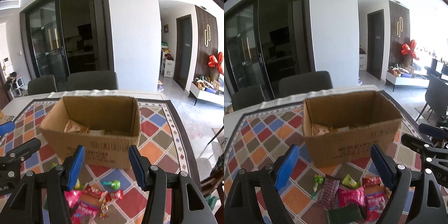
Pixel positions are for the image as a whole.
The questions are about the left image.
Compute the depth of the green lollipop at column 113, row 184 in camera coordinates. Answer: ~21.4 cm
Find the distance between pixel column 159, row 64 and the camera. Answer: ~118.3 cm
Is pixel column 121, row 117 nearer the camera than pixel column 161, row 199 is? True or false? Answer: False
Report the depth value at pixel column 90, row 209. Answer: ~16.9 cm
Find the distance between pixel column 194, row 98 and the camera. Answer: ~178.8 cm
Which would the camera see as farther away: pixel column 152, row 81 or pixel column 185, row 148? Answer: Pixel column 152, row 81
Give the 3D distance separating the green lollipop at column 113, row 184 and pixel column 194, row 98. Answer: ~244.5 cm
